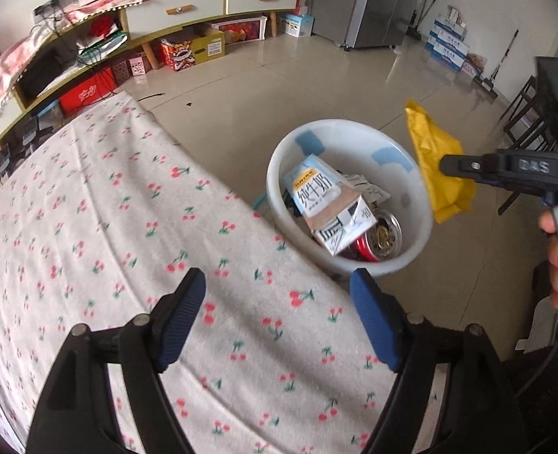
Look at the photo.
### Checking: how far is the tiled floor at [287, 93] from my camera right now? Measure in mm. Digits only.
781

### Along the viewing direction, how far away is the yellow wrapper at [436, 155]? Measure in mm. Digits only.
163

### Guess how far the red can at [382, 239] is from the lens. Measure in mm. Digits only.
194

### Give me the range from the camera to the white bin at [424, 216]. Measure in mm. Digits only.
221

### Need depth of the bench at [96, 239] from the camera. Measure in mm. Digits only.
154

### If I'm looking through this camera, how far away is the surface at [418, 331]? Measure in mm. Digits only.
65

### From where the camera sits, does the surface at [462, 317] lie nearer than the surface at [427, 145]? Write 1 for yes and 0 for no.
0

